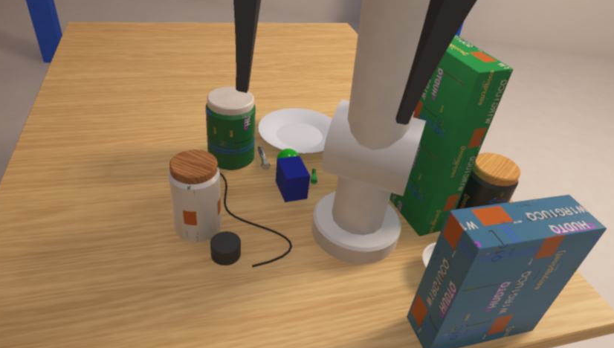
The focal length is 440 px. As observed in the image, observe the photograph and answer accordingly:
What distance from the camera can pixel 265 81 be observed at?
1.089 m

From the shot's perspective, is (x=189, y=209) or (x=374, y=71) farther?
(x=189, y=209)

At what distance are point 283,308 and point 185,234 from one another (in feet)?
0.596

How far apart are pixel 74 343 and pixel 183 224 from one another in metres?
0.195

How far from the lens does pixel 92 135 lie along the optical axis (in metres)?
0.838

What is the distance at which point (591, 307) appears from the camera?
0.625 meters

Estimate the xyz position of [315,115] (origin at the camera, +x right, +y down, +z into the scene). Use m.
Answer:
(0.018, -0.127, 0.949)

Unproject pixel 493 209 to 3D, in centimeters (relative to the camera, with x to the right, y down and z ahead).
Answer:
(20.2, 3.8, 47.2)

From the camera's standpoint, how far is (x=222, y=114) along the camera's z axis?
724 mm

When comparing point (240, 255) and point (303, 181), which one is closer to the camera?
point (240, 255)

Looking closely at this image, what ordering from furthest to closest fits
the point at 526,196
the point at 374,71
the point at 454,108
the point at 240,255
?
the point at 526,196 → the point at 240,255 → the point at 454,108 → the point at 374,71

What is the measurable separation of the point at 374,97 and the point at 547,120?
2.468 meters

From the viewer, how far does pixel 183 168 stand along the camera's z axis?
0.583 meters

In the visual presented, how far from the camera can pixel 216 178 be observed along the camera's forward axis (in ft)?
1.977

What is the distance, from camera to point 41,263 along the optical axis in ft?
1.947

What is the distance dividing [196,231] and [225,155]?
0.180 metres

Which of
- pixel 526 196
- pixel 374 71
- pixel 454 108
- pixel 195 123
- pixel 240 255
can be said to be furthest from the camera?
pixel 526 196

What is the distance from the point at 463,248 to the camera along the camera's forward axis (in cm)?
44.6

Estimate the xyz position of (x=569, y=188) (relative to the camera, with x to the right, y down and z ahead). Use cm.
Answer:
(121.9, 6.8, 203.1)

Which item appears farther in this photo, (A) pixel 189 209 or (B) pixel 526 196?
(B) pixel 526 196

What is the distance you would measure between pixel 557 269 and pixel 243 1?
46.5cm

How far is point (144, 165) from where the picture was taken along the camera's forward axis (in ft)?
2.565

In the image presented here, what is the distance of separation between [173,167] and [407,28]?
0.345 m
